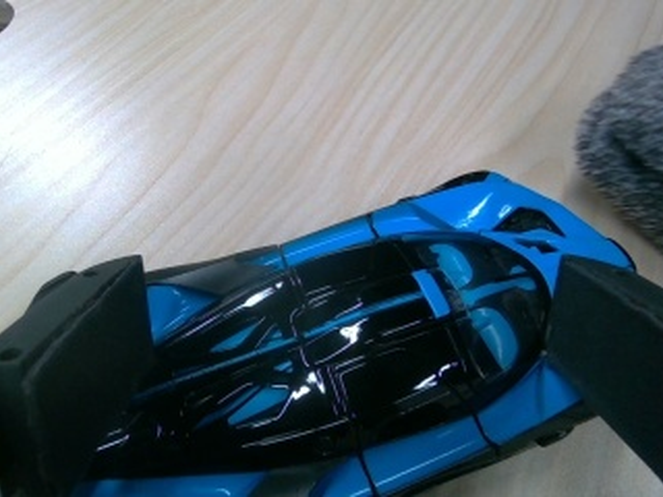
how far is it the spot at pixel (251, 429) to the spot at pixel (465, 32)
Answer in millimetres. A rough figure will do. -> about 198 mm
how far is it the spot at pixel (651, 408) to the blue toy car at (363, 353)
Answer in millimetres. A rough figure will do. -> about 45 mm
how far is it the spot at pixel (487, 435) to the spot at pixel (525, 278)
Answer in millimetres. A rough figure will do. -> about 39 mm
how far is it the spot at pixel (568, 220) to the spot at pixel (655, 237)
Answer in millimetres. A rough figure will do. -> about 40 mm
Need to know the nearer one: the blue toy car at (363, 353) or the spot at pixel (465, 32). -> the blue toy car at (363, 353)
Quick one: the spot at pixel (487, 435) or the spot at pixel (655, 237), which is farther out from the camera? -> the spot at pixel (655, 237)
distance camera the spot at pixel (568, 220)
Answer in millimetres. A rough figure will do. -> about 124 mm
Which has the lower depth value, the spot at pixel (251, 429) or the spot at pixel (525, 278)? -> the spot at pixel (251, 429)
